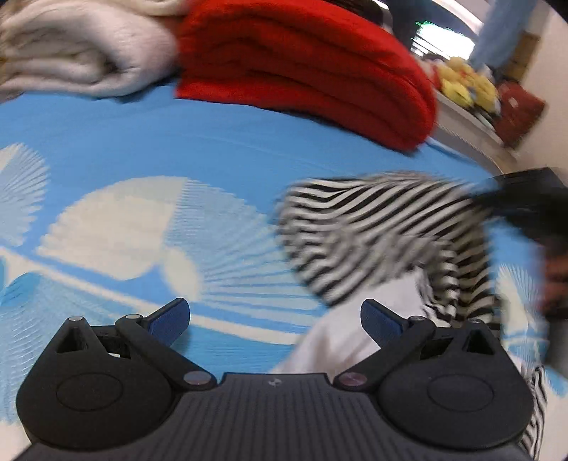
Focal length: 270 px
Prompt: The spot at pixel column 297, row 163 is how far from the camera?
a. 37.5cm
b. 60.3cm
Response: a.

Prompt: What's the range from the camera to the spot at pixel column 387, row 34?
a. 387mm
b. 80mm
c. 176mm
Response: a.

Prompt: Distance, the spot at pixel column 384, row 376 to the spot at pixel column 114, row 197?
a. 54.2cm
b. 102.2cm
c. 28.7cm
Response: c.

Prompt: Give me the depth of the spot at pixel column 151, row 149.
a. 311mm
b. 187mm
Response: a.

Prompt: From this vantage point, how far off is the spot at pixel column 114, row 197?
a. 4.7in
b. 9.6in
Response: b.

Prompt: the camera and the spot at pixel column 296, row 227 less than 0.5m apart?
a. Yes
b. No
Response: a.

